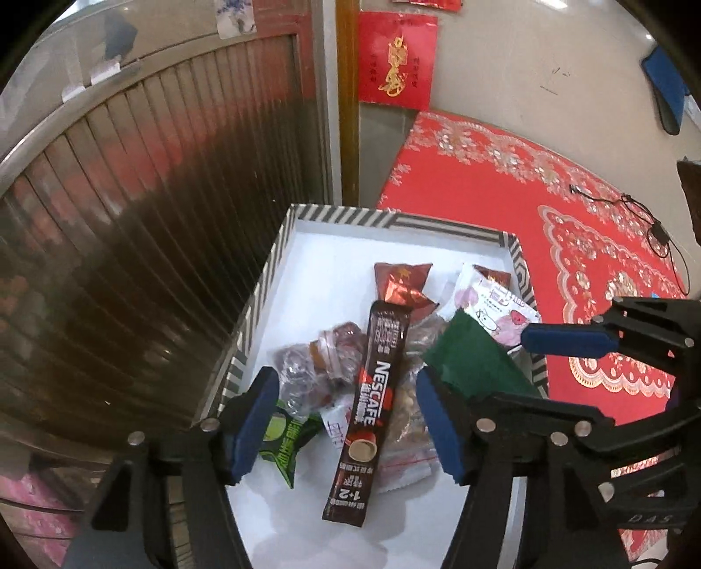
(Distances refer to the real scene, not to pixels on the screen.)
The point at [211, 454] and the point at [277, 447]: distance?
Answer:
~83 millimeters.
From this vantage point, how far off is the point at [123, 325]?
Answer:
~197 millimeters.
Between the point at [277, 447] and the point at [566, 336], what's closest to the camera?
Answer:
The point at [566, 336].
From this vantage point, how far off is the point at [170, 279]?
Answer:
~254 millimeters.
